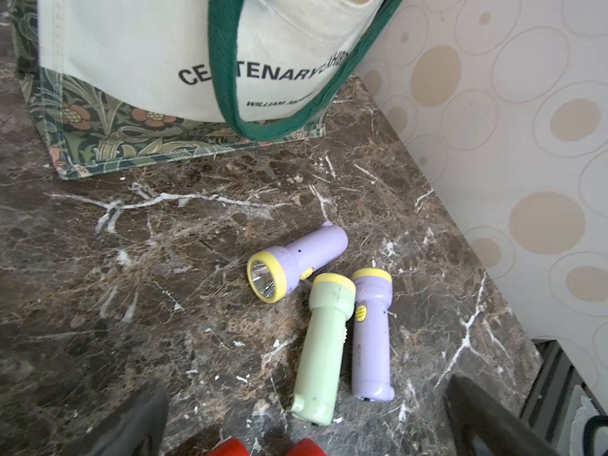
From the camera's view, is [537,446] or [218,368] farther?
[218,368]

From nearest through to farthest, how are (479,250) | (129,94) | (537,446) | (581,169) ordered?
(537,446) < (129,94) < (581,169) < (479,250)

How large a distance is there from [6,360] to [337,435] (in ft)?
0.819

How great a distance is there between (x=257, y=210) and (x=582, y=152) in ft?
1.678

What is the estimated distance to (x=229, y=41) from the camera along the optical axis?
161mm

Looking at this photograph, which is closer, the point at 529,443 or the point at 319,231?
the point at 529,443

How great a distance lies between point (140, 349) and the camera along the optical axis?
0.211 metres

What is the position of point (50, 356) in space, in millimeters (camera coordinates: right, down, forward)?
(-169, 80, 187)

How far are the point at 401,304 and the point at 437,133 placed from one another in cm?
40.1

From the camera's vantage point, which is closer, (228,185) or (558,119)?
(228,185)

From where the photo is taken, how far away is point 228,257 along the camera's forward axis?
28.1 centimetres

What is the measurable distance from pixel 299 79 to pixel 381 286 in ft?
0.670

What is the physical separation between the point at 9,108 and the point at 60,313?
18.4cm

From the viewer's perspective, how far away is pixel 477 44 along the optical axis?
517mm

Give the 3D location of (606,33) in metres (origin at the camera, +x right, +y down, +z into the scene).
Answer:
(0.427, -0.256, 0.399)

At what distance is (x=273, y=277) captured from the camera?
0.799ft

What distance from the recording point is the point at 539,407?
0.395 metres

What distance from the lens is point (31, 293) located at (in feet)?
0.648

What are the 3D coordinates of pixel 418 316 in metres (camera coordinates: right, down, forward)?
(0.151, 0.109, 0.368)

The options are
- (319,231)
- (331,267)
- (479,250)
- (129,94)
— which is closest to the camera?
(129,94)

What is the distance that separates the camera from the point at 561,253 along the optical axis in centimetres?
48.0

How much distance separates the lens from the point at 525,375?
41.6 cm
